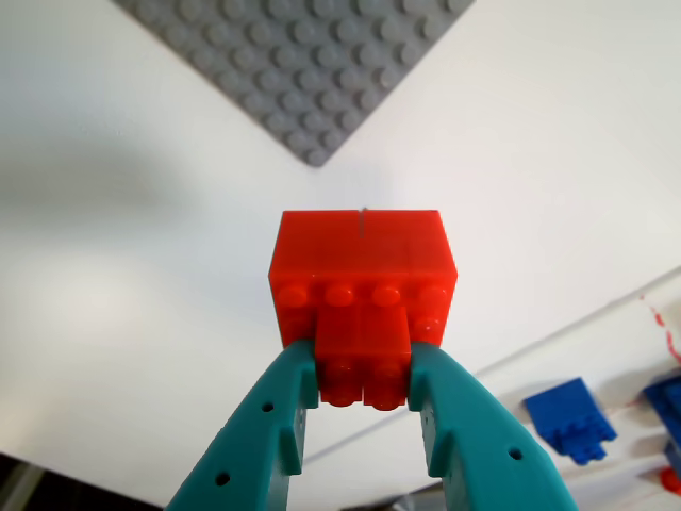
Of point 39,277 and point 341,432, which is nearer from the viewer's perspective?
point 39,277

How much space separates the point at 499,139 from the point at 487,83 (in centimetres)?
1.7

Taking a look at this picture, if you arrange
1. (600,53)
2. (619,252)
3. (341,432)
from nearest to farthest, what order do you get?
(600,53) → (619,252) → (341,432)

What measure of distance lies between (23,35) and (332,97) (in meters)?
0.080

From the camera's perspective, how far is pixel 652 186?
0.411ft

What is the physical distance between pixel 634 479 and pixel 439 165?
29.7cm

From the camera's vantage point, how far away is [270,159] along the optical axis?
4.48 inches

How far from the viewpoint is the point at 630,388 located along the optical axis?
0.628 ft

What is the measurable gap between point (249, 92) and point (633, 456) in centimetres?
30.8

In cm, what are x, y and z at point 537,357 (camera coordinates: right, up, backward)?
(9.0, -5.0, -17.5)

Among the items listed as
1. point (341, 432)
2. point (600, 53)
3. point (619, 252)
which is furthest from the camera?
point (341, 432)

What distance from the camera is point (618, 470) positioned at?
251 millimetres

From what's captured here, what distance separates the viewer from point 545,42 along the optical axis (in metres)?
0.098

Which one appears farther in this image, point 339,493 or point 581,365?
point 339,493

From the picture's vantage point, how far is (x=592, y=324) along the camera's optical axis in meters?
0.163

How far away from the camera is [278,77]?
0.322 feet

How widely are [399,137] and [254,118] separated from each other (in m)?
0.042

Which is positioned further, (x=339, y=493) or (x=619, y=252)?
(x=339, y=493)

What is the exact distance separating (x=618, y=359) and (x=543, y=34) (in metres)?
0.156

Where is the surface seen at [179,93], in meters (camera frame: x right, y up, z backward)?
(-0.046, 0.043, -0.102)

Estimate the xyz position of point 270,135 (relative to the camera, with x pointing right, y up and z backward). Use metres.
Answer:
(-0.022, 0.034, -0.110)

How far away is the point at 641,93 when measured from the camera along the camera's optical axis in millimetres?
107

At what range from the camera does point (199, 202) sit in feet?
0.403
